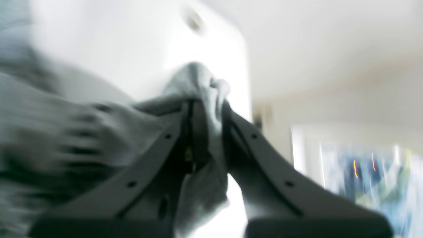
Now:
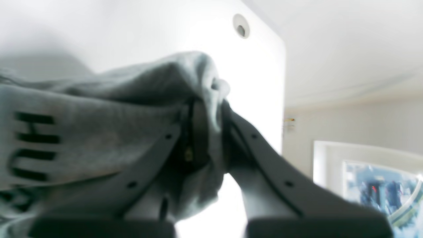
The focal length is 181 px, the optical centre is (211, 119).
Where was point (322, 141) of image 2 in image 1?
[298, 127]
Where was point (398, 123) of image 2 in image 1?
[364, 104]
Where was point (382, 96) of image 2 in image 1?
[347, 80]
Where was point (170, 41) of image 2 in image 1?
[123, 45]
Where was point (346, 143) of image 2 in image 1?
[320, 127]
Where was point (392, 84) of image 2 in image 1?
[354, 68]
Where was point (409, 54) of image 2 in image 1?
[364, 39]
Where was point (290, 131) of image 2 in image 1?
[269, 119]
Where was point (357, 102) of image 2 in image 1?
[326, 88]
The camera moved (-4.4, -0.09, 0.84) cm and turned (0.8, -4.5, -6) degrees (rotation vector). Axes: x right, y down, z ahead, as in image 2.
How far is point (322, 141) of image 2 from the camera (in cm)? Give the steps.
Same point in image 1: (298, 127)
Lens distortion: small
With the camera's turn undone = (298, 127) rotated by (-0.8, 4.5, 6) degrees = (315, 140)
Parallax in x = 315 - 322 = -7 px, too small to triangulate
Depth by eye ≈ 129.6 cm
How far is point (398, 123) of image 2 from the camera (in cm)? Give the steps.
Same point in image 1: (364, 104)
Lens distortion: small
With the camera's turn undone = (364, 104) rotated by (-0.8, 4.5, 6) degrees = (391, 124)
Parallax in x = 391 - 398 = -7 px, too small to triangulate
Depth by eye ≈ 99.6 cm
